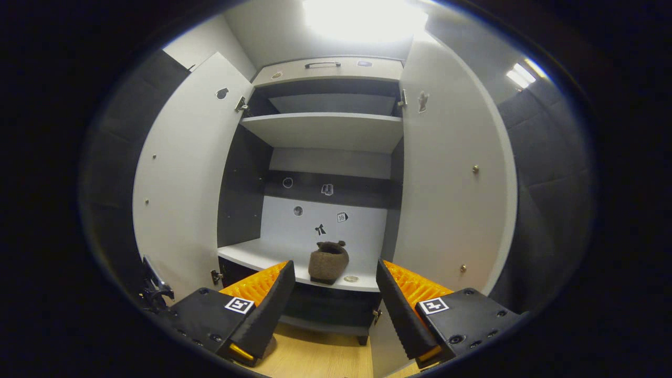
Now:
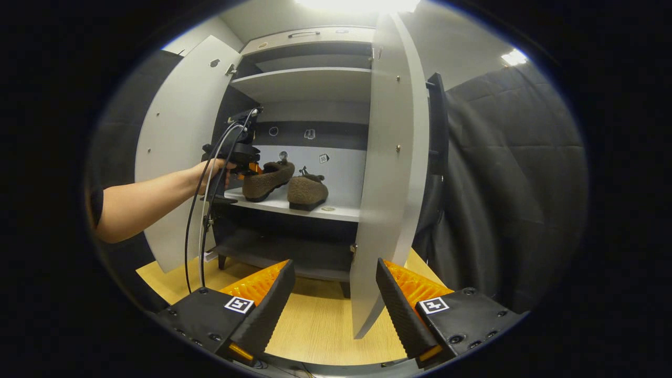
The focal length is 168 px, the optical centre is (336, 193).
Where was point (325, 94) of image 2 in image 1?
[346, 144]
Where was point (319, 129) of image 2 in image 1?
[337, 185]
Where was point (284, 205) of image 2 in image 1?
[304, 274]
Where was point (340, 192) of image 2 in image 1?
[361, 254]
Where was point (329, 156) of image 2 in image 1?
[348, 214]
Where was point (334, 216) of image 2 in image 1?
[359, 288]
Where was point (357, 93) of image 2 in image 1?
[381, 145]
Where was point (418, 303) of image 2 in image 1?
on the gripper
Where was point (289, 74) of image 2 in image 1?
[308, 120]
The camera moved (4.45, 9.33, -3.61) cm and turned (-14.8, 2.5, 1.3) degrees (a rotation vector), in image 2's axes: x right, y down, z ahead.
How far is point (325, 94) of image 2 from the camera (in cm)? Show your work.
In image 1: (346, 144)
Lens distortion: too large to triangulate
Estimated depth ≈ 52.0 cm
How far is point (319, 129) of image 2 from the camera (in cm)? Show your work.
In image 1: (337, 185)
Lens distortion: too large to triangulate
Estimated depth ≈ 61.7 cm
